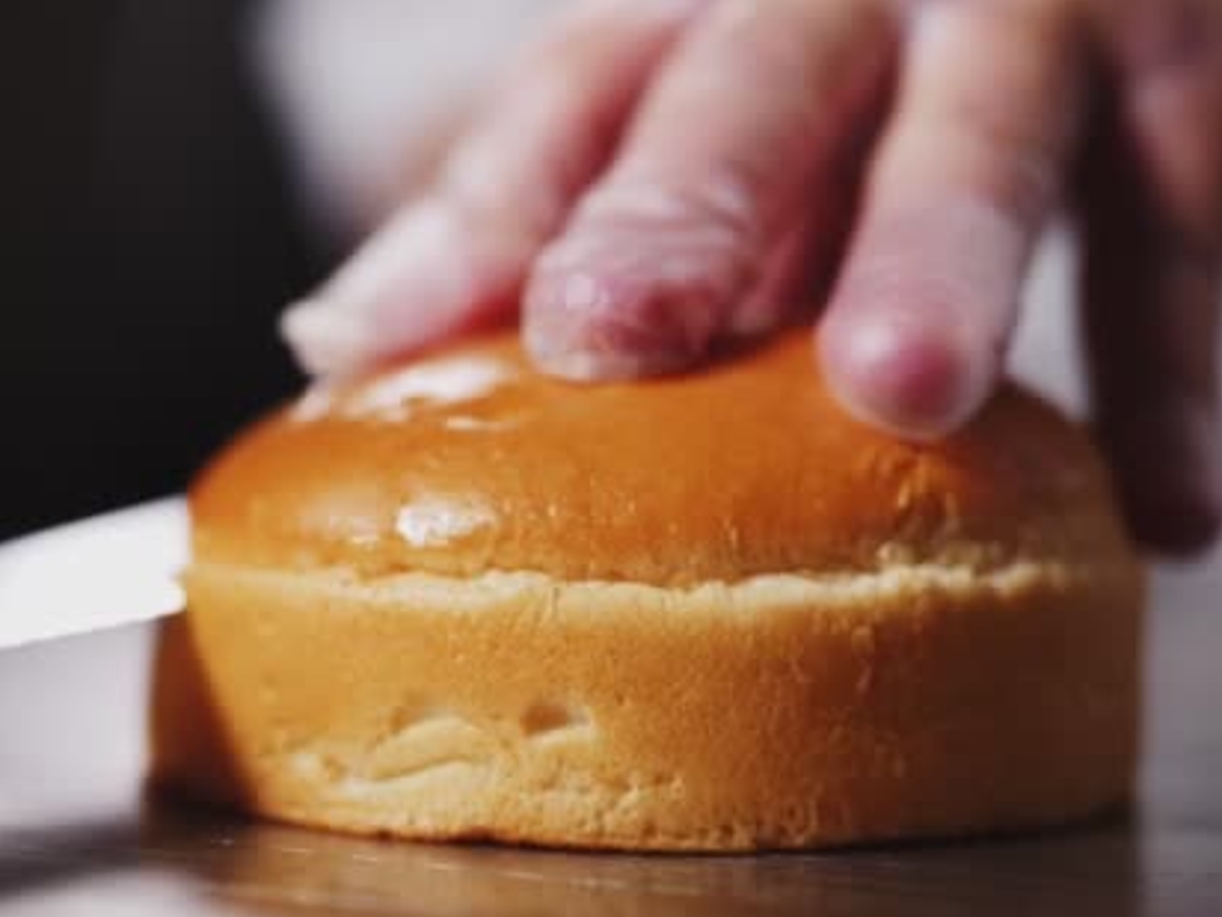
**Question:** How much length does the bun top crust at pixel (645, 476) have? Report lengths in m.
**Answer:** 0.093 m.

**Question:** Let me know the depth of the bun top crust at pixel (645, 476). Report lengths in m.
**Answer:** 0.317 m.

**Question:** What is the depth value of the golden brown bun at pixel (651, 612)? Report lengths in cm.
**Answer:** 31.7 cm.

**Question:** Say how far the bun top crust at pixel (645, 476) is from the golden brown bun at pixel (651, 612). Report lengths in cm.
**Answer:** 1.4 cm.

